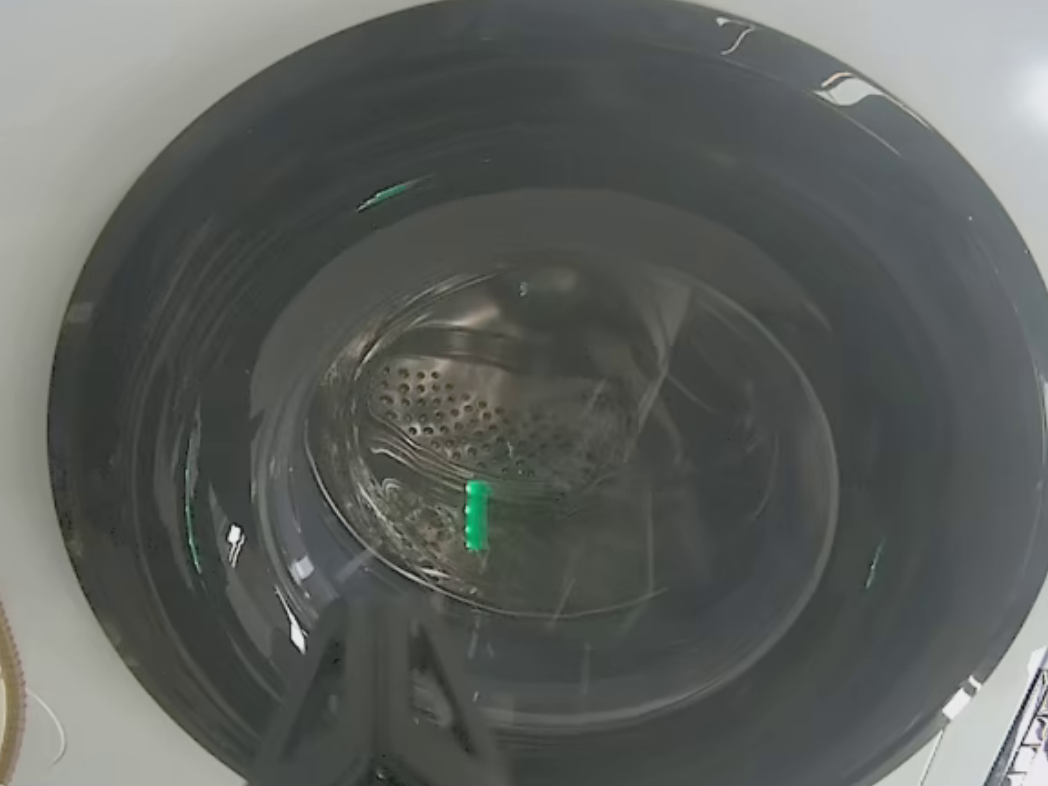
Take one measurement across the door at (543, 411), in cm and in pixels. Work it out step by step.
Real span ≈ 44.1 cm
Edges: (83, 270), (1047, 566)
Span in the image = √((1047 − 83)² + (566 − 270)²) = 1008 px
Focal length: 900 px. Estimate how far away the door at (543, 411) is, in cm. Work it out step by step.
Depth = focal length × real span / span in the image = 900 × 44.1 / 1008 = 39.4 cm
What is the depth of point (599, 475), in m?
0.495
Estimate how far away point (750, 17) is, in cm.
32.2
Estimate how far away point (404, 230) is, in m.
0.381
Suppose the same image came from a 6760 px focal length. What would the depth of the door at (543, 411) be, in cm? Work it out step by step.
Depth = focal length × real span / span in the image = 6760 × 44.1 / 1008 = 295.8 cm
